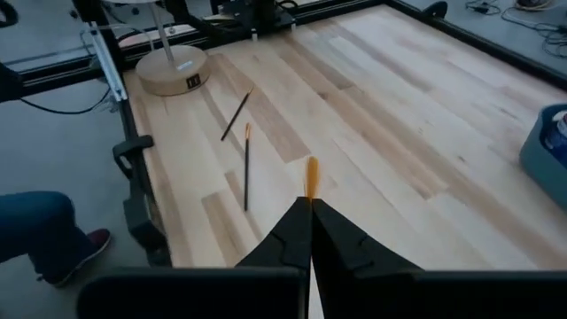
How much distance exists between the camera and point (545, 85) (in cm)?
54.2

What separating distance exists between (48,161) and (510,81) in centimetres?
203.0

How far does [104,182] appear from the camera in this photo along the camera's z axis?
4.812 ft

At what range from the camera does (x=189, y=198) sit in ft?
1.288

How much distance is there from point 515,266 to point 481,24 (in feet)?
9.986

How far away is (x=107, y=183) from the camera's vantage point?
145.7 centimetres

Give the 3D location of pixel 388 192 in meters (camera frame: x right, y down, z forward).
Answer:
(0.142, 0.043, 0.389)

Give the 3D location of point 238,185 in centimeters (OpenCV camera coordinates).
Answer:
(-6.3, 3.5, 40.4)

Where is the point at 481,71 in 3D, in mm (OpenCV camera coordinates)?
(403, -182, 580)

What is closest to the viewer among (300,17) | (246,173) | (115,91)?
(246,173)

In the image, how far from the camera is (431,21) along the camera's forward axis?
0.719 m

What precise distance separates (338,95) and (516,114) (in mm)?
305

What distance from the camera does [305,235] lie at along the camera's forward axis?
0.243ft

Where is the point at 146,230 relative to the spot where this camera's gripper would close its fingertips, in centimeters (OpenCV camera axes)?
(-16.2, 5.9, 20.6)

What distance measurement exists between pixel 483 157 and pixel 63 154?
1944 millimetres

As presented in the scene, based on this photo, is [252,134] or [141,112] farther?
[141,112]

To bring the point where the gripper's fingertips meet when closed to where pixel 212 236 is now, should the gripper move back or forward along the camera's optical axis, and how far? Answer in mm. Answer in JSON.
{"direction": "forward", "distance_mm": 245}

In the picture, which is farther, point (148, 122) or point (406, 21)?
point (406, 21)

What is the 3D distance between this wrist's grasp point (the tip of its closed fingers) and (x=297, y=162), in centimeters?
32.2

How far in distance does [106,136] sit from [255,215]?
1.680 metres

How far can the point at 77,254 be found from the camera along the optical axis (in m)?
1.091

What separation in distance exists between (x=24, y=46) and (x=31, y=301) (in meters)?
2.344

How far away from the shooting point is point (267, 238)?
0.072m

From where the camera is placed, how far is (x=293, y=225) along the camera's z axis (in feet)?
0.262

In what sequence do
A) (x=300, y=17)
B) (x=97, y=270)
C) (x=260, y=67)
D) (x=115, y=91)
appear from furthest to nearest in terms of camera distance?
(x=97, y=270)
(x=300, y=17)
(x=260, y=67)
(x=115, y=91)

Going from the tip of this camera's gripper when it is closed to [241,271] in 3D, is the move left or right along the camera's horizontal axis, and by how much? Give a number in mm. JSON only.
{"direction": "left", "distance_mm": 16}
